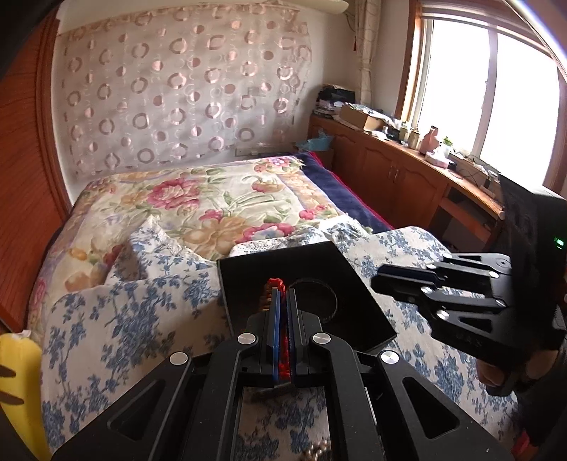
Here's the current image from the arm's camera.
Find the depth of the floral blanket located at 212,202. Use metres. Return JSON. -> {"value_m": 0.895}
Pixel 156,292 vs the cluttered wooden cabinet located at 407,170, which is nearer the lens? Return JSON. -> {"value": "pixel 156,292"}
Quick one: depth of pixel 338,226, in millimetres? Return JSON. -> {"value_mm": 806}
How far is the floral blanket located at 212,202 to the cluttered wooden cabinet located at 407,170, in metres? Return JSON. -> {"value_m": 1.186}
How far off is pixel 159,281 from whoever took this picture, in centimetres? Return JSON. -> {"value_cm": 23.0}
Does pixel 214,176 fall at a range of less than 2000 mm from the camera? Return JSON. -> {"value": true}
